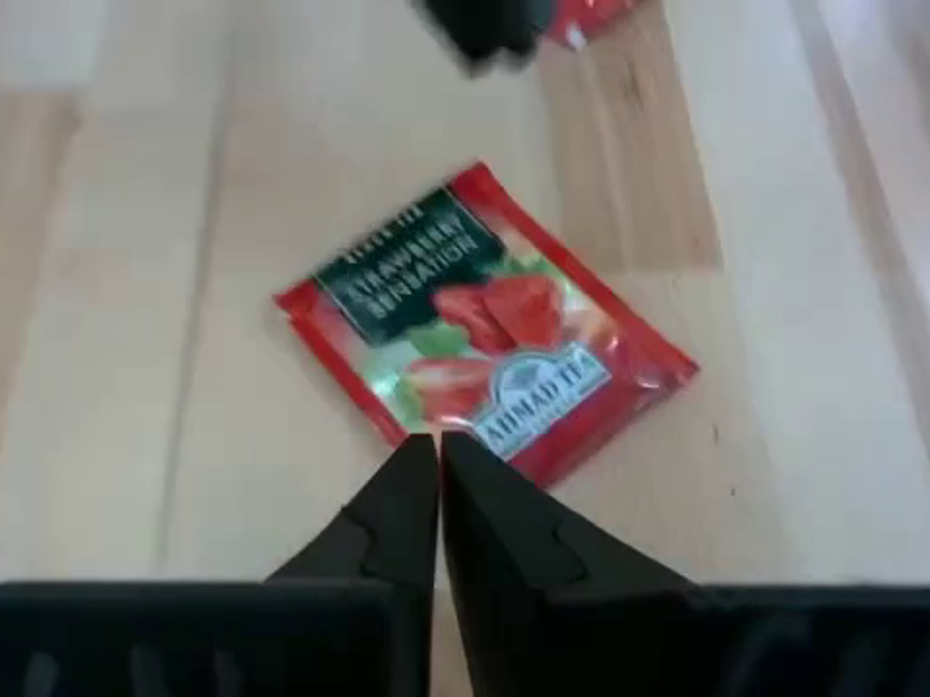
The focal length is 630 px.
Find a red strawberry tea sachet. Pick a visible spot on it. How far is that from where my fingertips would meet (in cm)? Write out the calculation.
Where the fingertips would meet: pixel (442, 464), depth: about 11.0 cm
Red strawberry tea sachet: pixel (471, 337), depth: about 14.8 cm
Forward = object depth - fingertip depth = 14.8 - 11.0 = 3.8 cm
Right of the fingertips: about 1.0 cm
Down from the fingertips: about -2.3 cm
Total distance = sqrt(forward^2 + right^2 + down^2) = sqrt(3.8^2 + 1.0^2 + (-2.3)^2) = 4.6 cm
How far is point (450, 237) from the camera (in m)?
0.159
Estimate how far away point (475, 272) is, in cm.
15.4
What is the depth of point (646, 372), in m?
0.141
